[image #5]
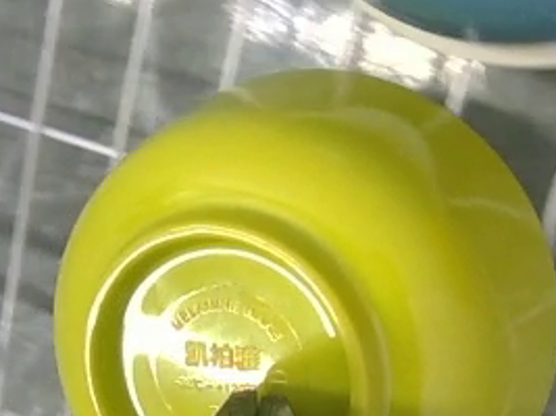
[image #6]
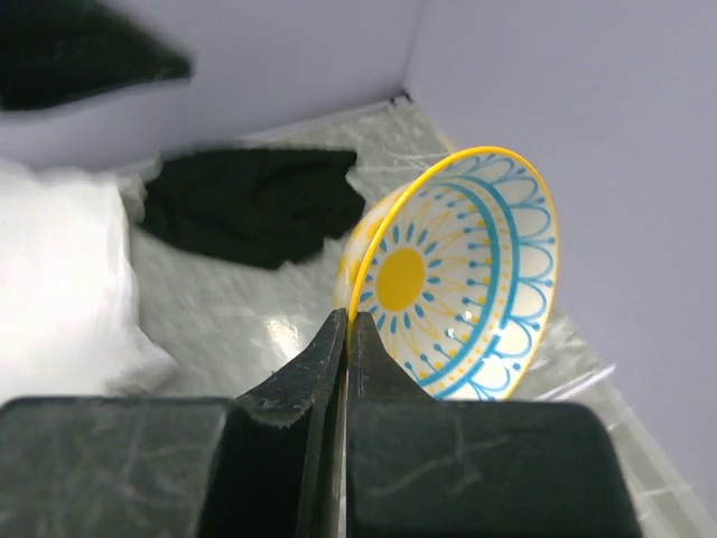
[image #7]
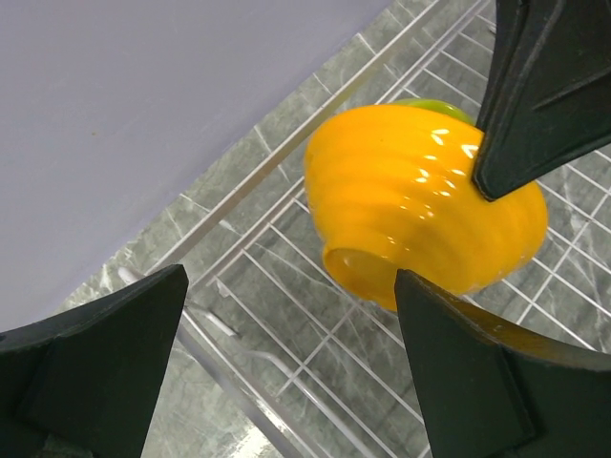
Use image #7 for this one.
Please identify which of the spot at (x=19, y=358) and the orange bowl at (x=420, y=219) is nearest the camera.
the spot at (x=19, y=358)
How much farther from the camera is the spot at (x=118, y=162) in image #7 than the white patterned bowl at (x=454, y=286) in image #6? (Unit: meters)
0.057 m
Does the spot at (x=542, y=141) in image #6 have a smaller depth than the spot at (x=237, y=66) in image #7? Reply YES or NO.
NO
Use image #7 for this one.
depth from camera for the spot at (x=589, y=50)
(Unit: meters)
~0.133 m
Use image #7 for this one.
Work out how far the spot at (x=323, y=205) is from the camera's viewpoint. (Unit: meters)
~0.176 m
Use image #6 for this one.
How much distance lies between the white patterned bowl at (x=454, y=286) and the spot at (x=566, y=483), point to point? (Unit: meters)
~0.174 m
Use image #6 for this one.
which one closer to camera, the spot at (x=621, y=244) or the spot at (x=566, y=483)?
the spot at (x=566, y=483)
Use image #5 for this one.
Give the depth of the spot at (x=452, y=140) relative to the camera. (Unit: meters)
~0.164 m
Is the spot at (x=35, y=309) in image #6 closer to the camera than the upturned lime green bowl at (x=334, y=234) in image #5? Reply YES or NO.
NO
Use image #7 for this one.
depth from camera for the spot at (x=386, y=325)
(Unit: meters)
~0.283 m
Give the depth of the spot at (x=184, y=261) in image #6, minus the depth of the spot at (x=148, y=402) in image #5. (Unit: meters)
0.394 m
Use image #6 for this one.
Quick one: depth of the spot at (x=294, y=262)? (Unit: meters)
~0.558 m
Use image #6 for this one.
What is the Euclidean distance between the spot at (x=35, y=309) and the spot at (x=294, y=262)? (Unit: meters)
~0.291 m
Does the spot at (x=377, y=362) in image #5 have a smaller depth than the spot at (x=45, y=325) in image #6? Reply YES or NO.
YES
